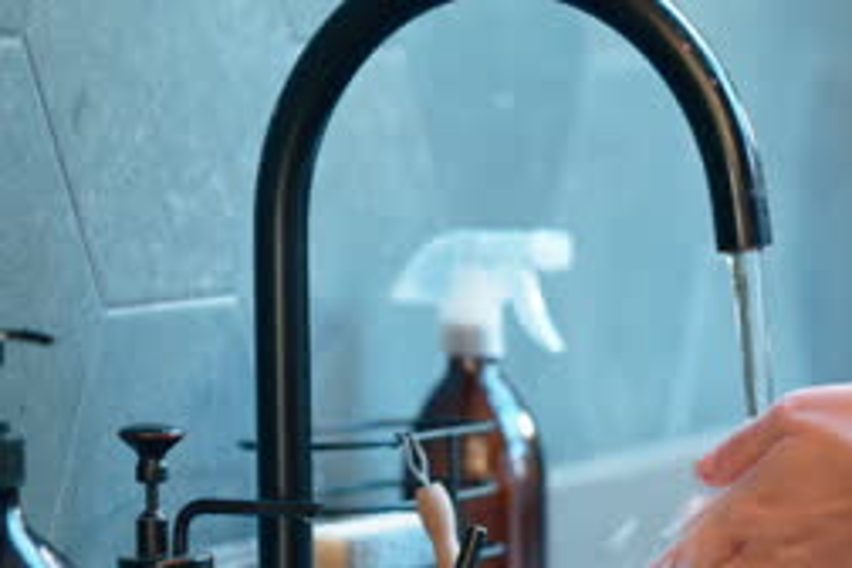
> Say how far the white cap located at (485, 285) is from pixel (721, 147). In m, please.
0.247 metres.
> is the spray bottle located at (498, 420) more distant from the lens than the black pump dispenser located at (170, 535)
Yes.
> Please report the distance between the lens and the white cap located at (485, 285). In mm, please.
1722 millimetres.
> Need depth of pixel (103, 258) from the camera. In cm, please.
159.7 centimetres.
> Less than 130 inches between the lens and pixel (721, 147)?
Yes.
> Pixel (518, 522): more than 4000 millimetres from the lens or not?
No.
